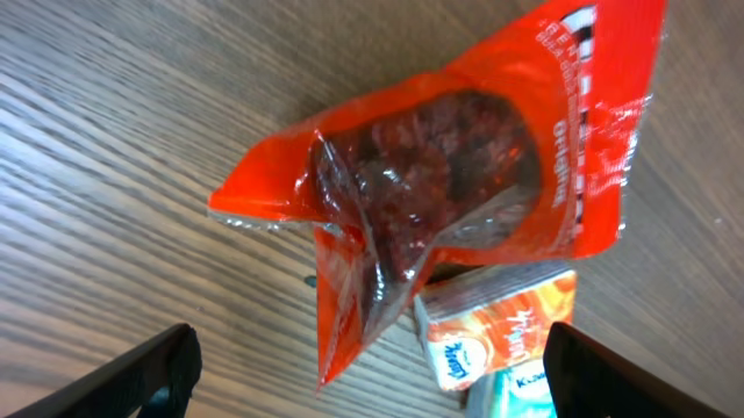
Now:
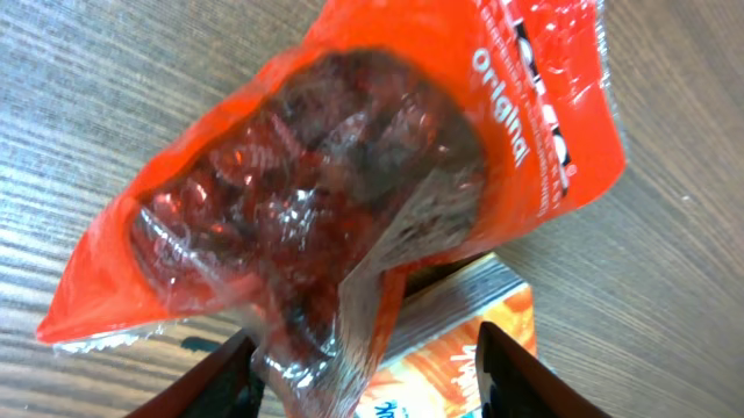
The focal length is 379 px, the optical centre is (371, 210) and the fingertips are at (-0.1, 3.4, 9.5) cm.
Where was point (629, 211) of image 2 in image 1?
[665, 226]
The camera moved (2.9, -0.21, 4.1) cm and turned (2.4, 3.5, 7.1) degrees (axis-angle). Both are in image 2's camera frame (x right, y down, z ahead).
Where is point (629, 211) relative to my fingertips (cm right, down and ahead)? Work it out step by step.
Match in image 1: (665, 226)
Lens distortion: small
Without the rotation = (665, 226) rotated by (-2.4, -3.5, -7.1) degrees = (630, 207)
Parallax in y = 207 - 211 = -4 px, too small to triangulate
Depth by eye ≈ 18.1 cm
Right of the camera ≈ 12.5 cm
Down from the camera ≈ 0.1 cm
Offset = (right, down, depth) - fingertips = (12.5, 0.1, 18.1) - (-0.1, 3.4, 9.5) = (12.6, -3.3, 8.6) cm
Between the fingers? no
